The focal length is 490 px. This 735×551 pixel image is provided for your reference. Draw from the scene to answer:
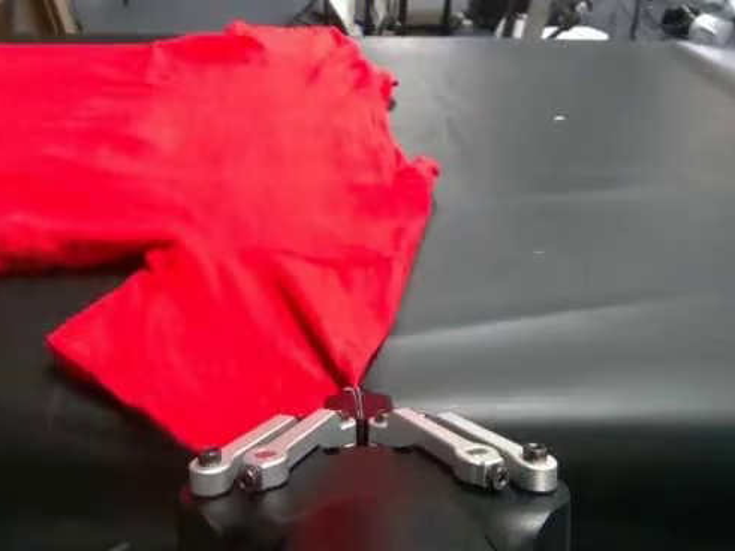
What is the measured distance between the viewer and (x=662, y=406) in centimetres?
27.4

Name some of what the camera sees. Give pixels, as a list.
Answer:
- shirt (150, 165)

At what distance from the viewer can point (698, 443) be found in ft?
0.882

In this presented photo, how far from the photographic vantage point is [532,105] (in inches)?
22.04

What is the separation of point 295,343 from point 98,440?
4.50 inches

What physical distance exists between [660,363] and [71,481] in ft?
1.084

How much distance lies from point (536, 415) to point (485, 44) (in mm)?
588

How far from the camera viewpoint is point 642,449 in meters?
0.268

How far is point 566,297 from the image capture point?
1.092ft

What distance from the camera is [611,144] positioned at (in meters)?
0.498

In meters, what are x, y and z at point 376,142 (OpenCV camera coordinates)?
(0.007, -0.119, 0.449)

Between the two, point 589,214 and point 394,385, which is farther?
point 589,214

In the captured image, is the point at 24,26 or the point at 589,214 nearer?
the point at 589,214

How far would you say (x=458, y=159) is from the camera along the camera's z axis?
1.523 feet

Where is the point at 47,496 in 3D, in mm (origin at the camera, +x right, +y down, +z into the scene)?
(-165, 114, 238)

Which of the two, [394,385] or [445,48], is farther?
[445,48]

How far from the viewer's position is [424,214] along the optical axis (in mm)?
379

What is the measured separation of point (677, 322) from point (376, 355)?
0.629ft
